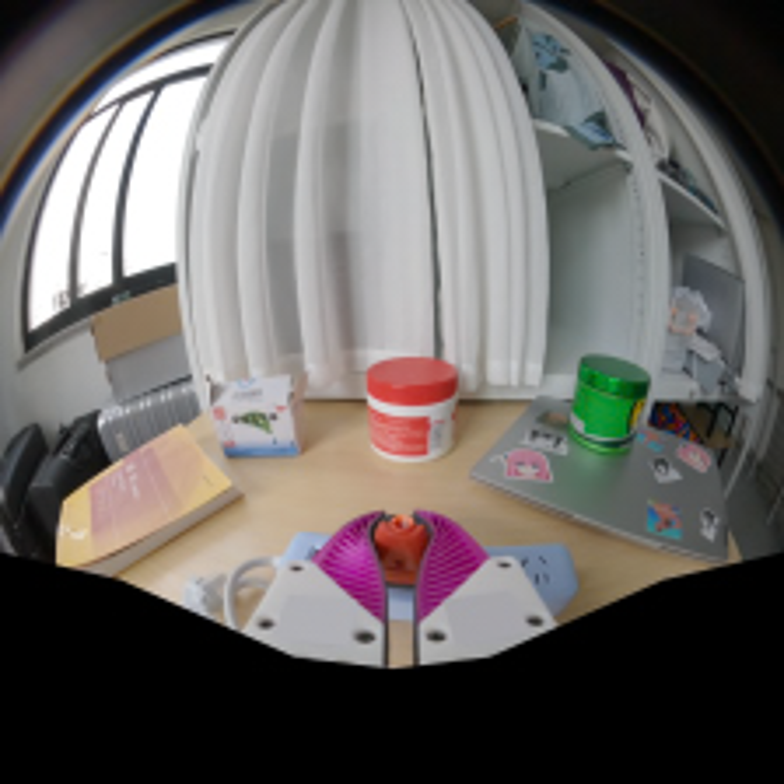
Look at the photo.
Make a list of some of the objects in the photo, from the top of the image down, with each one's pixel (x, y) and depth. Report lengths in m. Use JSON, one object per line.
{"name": "green jar", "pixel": [610, 393], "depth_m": 0.248}
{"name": "red and white jar", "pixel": [411, 400], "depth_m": 0.285}
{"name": "cardboard box", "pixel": [253, 418], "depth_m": 0.312}
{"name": "light blue power strip", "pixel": [551, 572], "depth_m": 0.143}

